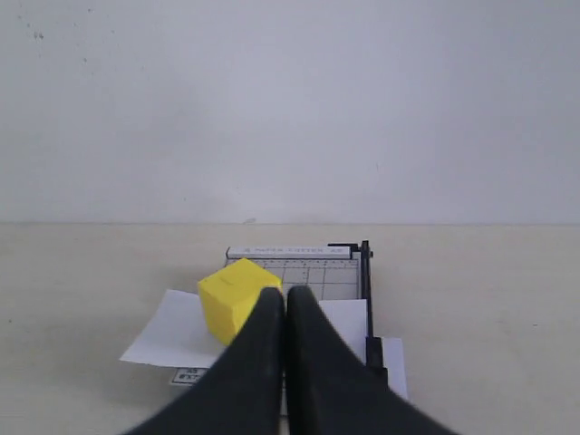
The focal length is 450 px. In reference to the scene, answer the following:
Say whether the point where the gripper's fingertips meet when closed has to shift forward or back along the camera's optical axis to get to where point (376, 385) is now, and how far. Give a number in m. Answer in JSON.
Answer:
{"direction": "back", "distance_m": 0.047}

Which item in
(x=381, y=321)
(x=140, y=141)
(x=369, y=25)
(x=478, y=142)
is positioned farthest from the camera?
(x=140, y=141)

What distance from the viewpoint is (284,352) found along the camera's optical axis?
99 mm

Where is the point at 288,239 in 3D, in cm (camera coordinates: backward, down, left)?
(-70.3, 7.4, -0.5)

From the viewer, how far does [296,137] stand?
2.188ft

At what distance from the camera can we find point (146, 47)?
25.35 inches

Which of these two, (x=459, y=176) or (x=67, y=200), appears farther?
(x=67, y=200)

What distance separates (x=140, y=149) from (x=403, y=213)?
1.428 feet

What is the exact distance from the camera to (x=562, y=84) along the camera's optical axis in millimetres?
561

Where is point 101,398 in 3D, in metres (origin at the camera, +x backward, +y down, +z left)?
(-0.464, 0.211, 0.189)

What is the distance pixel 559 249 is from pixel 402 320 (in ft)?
0.847

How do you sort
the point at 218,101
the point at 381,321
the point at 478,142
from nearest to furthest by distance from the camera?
the point at 381,321 → the point at 478,142 → the point at 218,101

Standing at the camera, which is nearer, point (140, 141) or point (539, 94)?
point (539, 94)

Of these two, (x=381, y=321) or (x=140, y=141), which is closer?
(x=381, y=321)

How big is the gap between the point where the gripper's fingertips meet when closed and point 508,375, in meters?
0.406

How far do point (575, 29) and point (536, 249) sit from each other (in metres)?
0.281

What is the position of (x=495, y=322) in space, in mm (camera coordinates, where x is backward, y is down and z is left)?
(-500, 143, -232)

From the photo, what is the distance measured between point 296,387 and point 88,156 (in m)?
0.759

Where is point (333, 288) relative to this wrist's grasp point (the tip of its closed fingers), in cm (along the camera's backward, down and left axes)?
(-40.3, 7.8, -5.5)

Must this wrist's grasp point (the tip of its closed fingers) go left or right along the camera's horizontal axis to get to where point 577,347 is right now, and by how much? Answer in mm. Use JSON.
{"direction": "right", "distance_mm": 295}

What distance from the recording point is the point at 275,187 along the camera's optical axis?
0.719m

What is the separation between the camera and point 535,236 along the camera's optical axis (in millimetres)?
638

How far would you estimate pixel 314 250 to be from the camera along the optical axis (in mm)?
590

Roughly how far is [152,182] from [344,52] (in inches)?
15.22

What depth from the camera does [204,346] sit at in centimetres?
46.2

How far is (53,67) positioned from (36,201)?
272 mm

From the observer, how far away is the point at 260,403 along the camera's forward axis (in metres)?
0.067
